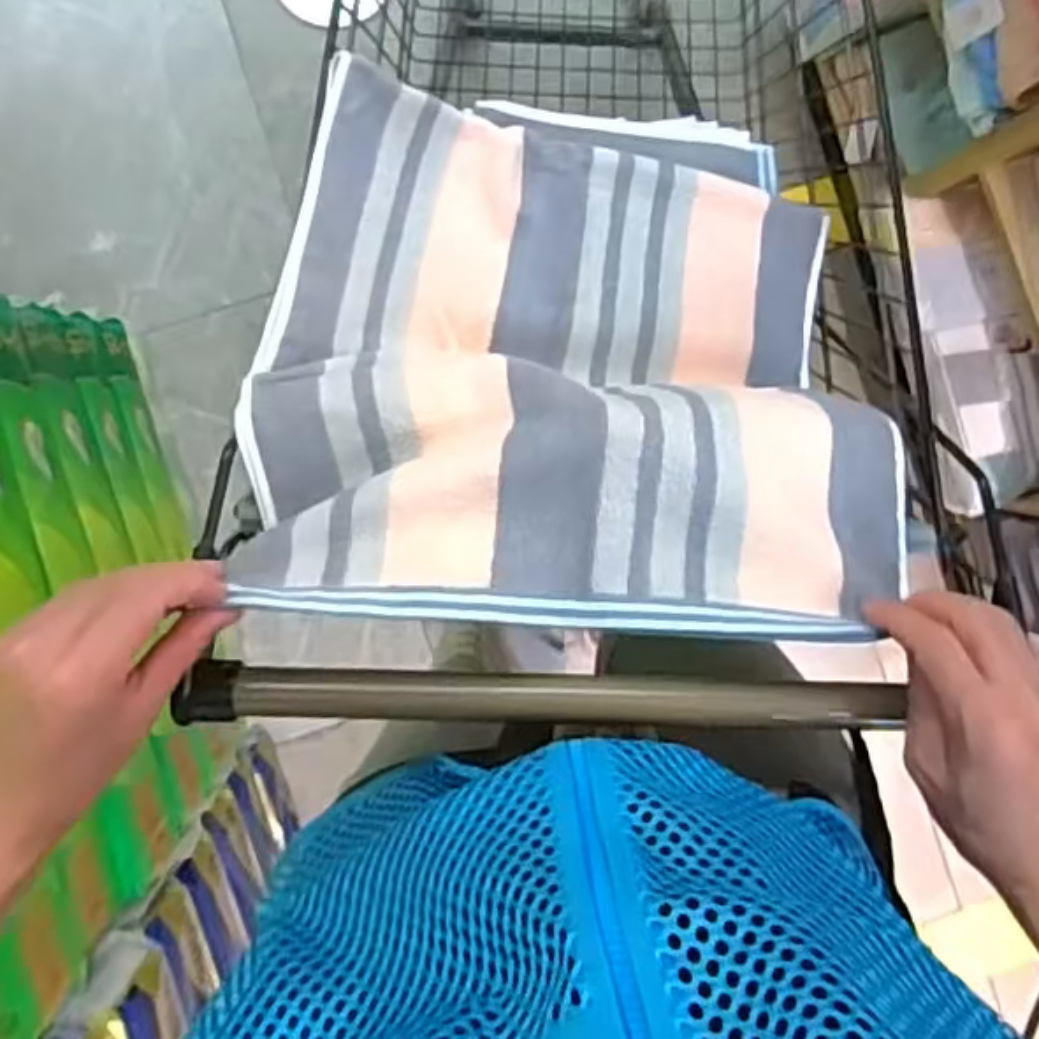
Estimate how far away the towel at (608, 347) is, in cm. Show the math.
Opposite edges: (236, 437), (902, 437)
Physical size: about 41.5 cm
Size in pixels = 902 - 236 = 666 px
Focal length: about 980 px
Depth = focal length * physical size / size in pixels = 980 * 41.5 / 666 = 61.1 cm
